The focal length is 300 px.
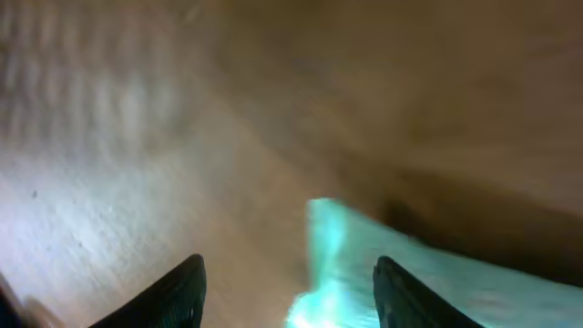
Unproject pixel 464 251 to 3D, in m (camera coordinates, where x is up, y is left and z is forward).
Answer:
(-0.038, -0.076, 0.127)

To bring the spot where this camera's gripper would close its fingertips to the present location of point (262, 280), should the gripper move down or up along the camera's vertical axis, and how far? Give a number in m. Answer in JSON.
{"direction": "down", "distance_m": 0.032}

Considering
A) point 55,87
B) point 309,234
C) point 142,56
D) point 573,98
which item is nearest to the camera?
point 573,98

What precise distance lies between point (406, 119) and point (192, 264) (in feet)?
0.337

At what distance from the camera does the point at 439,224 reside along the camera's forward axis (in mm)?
129

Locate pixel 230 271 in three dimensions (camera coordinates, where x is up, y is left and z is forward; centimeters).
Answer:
(-6.5, 3.5, 17.6)

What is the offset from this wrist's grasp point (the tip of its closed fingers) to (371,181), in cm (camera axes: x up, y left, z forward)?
(2.6, -3.9, 4.3)

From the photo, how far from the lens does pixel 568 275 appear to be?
0.114 m

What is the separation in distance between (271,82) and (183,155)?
2.80 inches

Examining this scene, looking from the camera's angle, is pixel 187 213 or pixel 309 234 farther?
pixel 187 213

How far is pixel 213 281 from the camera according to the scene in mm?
182

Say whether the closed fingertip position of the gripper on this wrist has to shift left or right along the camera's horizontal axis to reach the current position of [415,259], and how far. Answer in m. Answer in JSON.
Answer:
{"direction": "right", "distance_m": 0.056}

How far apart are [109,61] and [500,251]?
9.44 inches

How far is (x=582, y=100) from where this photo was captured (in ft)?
0.349

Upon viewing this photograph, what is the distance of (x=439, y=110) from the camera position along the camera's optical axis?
124 mm

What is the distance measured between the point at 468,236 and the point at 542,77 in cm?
6.8

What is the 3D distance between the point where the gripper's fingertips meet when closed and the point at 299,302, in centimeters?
7.7

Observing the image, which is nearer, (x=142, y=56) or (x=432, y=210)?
(x=432, y=210)

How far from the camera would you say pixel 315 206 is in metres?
0.149

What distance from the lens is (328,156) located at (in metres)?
0.144

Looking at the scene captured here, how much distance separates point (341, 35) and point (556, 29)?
79 mm

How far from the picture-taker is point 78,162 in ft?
0.708

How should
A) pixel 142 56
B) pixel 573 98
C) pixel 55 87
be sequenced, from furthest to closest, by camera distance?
pixel 55 87, pixel 142 56, pixel 573 98

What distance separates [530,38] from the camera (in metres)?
0.109

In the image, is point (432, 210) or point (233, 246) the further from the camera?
point (233, 246)

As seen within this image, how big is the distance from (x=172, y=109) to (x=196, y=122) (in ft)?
0.062

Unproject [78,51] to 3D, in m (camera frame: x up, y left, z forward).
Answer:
(0.077, 0.144, 0.201)
